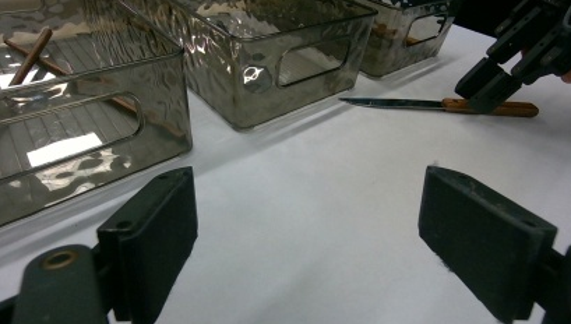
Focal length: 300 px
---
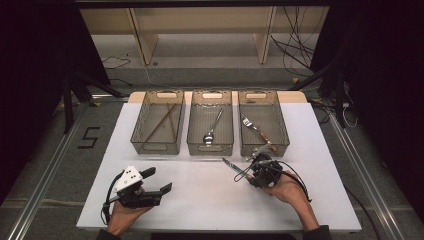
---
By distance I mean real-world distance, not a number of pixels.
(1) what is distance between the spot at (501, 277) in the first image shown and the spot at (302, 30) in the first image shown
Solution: About 198 millimetres apart.
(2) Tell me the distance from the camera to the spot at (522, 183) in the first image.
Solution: I'd estimate 236 millimetres.
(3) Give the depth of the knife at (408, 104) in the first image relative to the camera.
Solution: Estimated at 306 millimetres.
